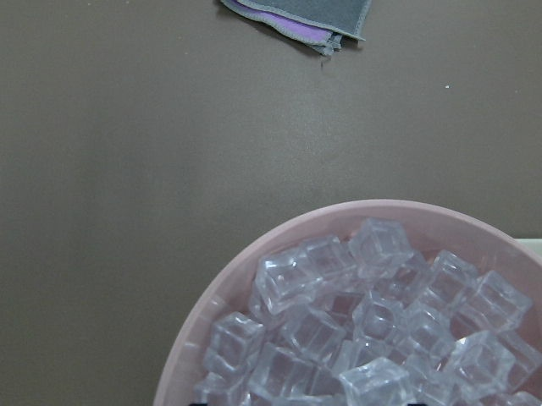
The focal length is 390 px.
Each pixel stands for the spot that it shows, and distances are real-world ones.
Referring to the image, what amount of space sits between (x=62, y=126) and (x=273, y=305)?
22.9 centimetres

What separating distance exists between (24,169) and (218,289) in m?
0.21

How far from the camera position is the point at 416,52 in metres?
0.35

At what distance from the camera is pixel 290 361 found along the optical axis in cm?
19.2

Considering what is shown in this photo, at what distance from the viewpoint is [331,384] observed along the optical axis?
186 millimetres

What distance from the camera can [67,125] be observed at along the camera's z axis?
303 mm

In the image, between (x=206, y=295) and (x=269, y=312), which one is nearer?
(x=206, y=295)

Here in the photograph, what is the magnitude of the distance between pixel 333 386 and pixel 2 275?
0.737 feet

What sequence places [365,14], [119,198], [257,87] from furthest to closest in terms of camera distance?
[365,14], [257,87], [119,198]

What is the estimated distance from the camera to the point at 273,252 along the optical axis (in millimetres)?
185

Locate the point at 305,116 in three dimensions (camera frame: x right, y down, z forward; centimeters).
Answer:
(2.7, -7.0, 32.1)

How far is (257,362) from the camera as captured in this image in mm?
192

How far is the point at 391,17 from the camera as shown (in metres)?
0.37

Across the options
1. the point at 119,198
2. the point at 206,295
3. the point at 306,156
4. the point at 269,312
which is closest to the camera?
the point at 206,295

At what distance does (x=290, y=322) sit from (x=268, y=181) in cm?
12.8

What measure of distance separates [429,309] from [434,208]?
0.176ft

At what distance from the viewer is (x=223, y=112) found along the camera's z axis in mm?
317

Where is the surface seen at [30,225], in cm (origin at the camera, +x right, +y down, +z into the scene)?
(-16.8, 1.7, 27.3)

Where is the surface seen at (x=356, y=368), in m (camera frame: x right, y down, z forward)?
(0.039, 0.077, 0.180)

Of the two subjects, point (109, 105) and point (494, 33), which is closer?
point (109, 105)

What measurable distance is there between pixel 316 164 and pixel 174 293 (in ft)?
0.47

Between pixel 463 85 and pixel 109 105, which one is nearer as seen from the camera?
pixel 109 105

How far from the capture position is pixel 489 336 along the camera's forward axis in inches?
7.63
